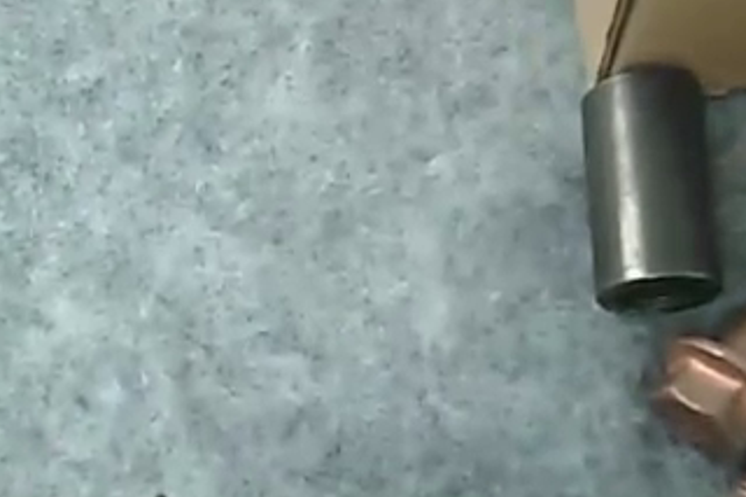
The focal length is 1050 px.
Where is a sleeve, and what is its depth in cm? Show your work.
Location: (644, 187)
Endpoints: (640, 64), (660, 310)
Size in the image = sqrt((660 - 640)^2 + (310 - 64)^2) = 247 px
Physical size: about 3.7 cm
Depth = focal length * physical size / size in the image = 1050 * 3.7 / 247 = 15.7 cm
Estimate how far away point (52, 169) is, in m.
0.182
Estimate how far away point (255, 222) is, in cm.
17.4
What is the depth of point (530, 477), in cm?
15.5
